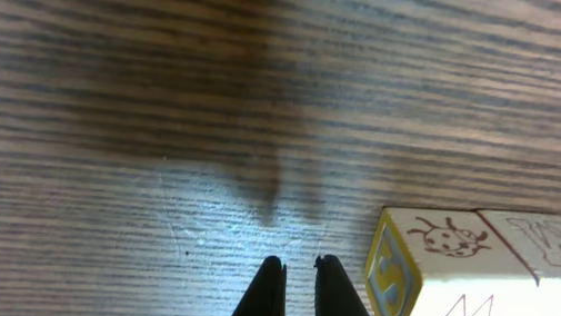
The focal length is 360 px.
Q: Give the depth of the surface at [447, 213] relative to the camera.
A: 10.7cm
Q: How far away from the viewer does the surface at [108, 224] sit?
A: 10.4cm
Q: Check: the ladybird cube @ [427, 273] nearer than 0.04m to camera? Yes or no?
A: no
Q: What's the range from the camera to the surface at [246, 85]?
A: 8.7cm
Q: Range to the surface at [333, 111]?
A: 9.2cm
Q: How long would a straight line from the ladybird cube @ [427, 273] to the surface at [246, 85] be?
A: 6.1cm
